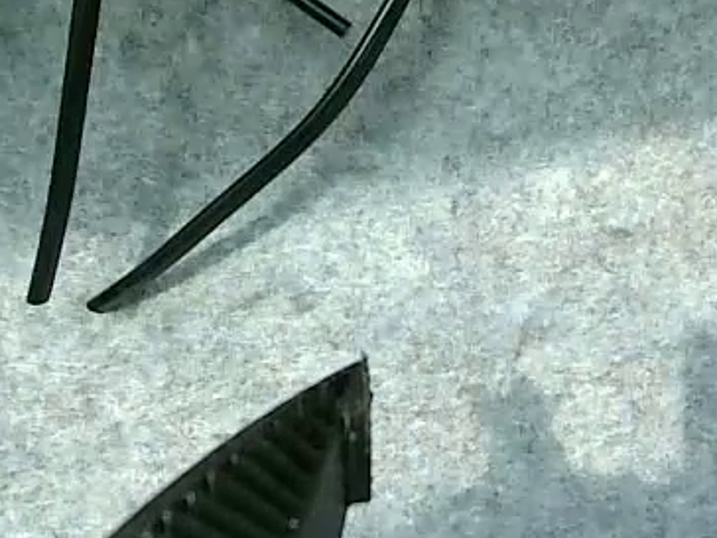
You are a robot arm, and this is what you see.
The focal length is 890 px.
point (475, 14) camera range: 184 mm
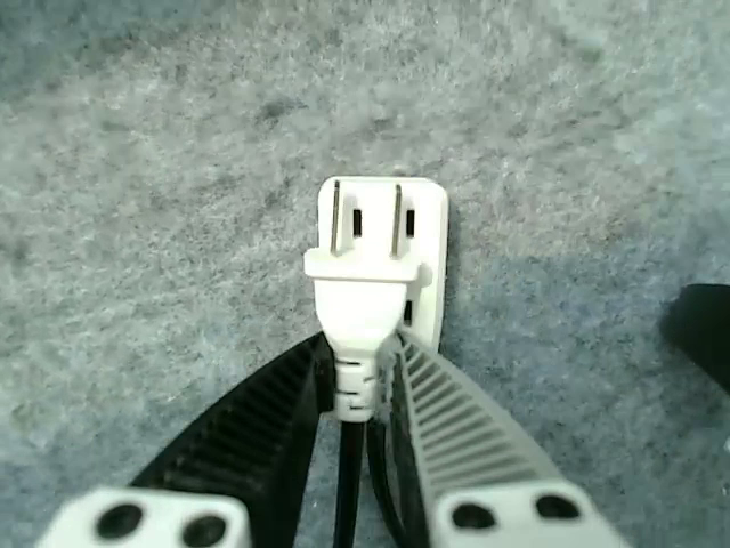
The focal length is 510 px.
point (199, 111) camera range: 121 mm
